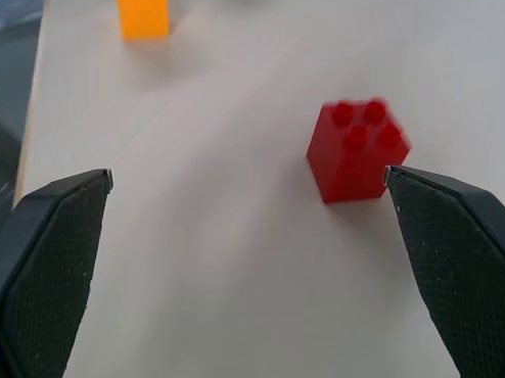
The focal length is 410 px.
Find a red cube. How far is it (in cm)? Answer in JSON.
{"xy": [356, 150], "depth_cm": 16.8}
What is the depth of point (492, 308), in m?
0.064
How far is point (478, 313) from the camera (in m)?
0.067
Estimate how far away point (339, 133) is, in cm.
17.4
